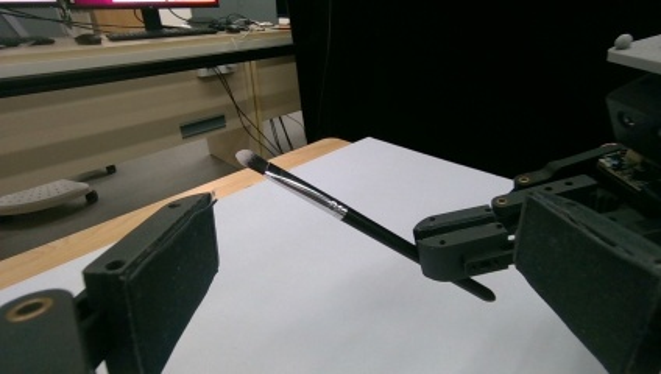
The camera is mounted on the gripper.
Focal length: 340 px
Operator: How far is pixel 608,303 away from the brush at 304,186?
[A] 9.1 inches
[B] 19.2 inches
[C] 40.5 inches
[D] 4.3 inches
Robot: [D]
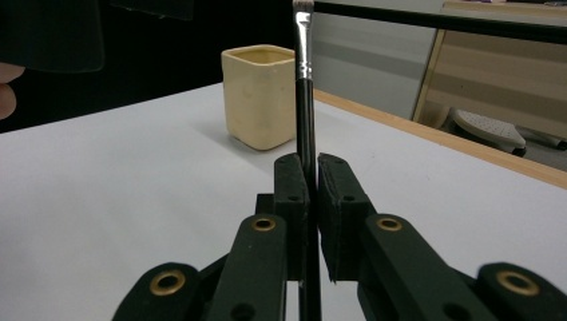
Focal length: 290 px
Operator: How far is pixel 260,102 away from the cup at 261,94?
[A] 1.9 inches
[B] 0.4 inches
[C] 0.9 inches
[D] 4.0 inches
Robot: [B]
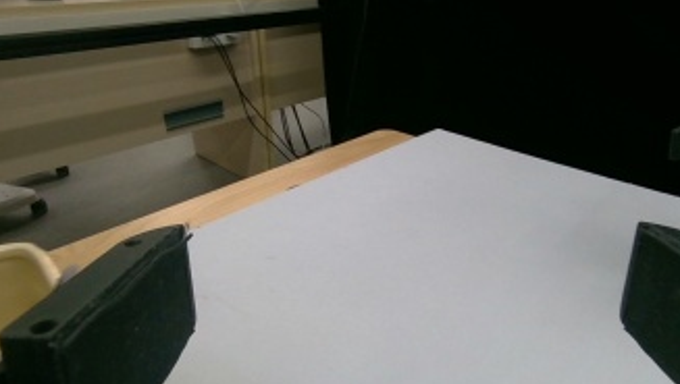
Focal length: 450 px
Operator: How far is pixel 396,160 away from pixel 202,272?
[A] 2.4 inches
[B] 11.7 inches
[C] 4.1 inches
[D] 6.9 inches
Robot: [B]
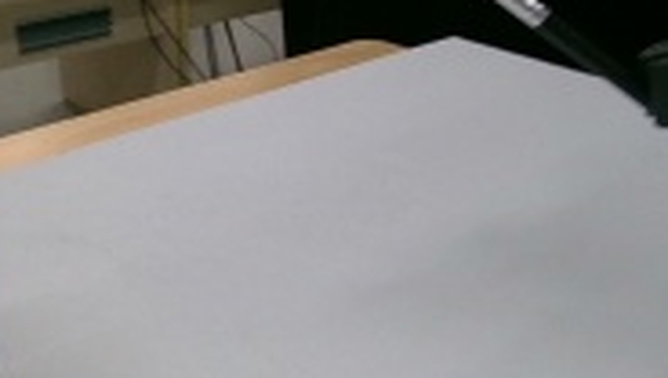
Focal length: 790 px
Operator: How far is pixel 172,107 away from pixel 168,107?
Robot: 0.1 inches
